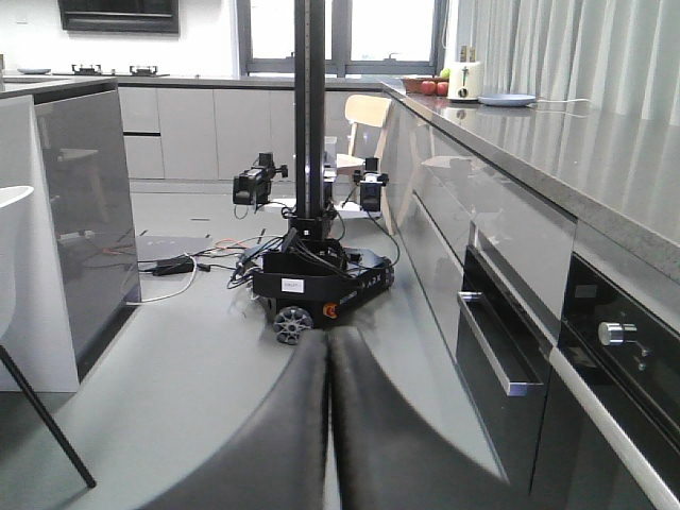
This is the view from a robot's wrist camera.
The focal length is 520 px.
true distance the point at column 149, row 308 to the point at column 565, row 98 ... 200 cm
the point at column 565, row 98 depth from viewpoint ... 230 cm
which nearer the point at column 149, row 308 vs the point at column 71, row 112 ... The point at column 71, row 112
depth margin the point at column 101, row 132 over the point at column 358, row 479 ... 175 cm
true distance the point at column 71, row 112 to the point at column 525, row 80 ... 219 cm
